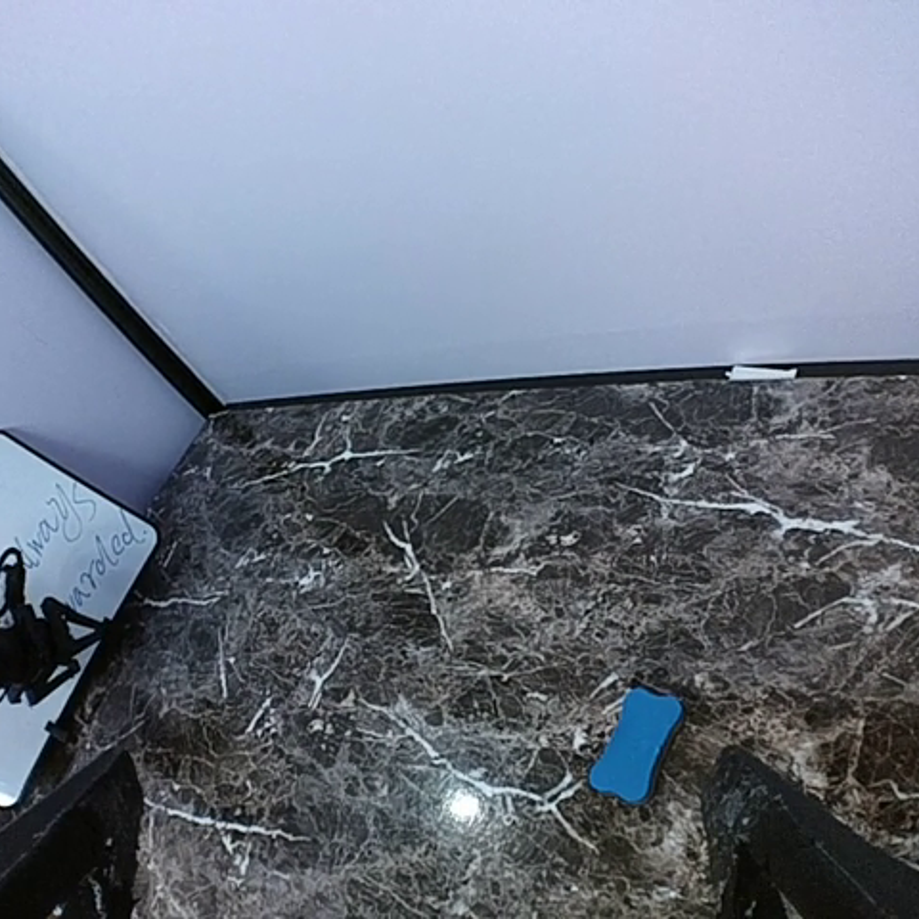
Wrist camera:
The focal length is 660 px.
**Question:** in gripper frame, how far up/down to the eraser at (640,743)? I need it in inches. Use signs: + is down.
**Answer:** 8.6

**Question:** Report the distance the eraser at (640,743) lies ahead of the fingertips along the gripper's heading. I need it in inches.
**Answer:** 7.3

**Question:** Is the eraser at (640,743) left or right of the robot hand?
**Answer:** right

